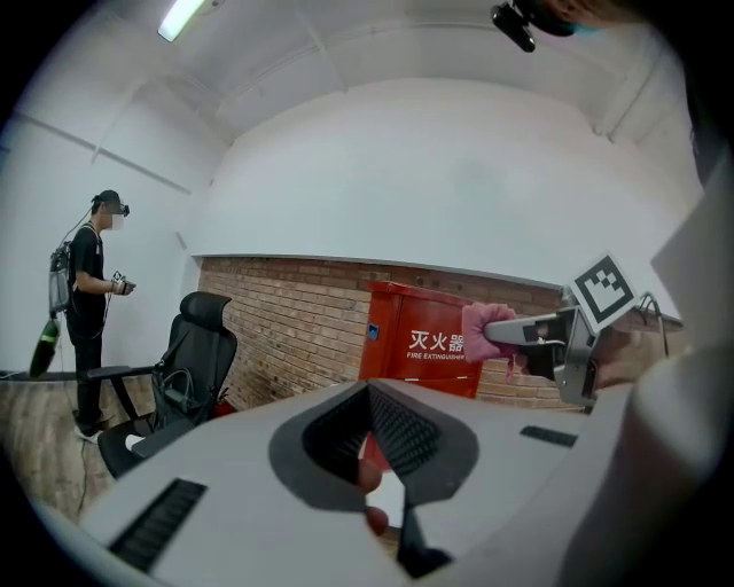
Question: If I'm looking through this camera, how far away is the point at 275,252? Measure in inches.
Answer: ~39.6 inches.

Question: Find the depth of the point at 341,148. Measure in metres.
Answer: ~0.946 metres.

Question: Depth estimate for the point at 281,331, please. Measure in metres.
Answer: ~1.090 metres.

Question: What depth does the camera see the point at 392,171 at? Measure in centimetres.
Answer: ~80.9 centimetres.

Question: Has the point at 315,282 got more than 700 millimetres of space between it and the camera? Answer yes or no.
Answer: Yes.

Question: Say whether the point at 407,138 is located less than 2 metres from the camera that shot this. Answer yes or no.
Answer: Yes.

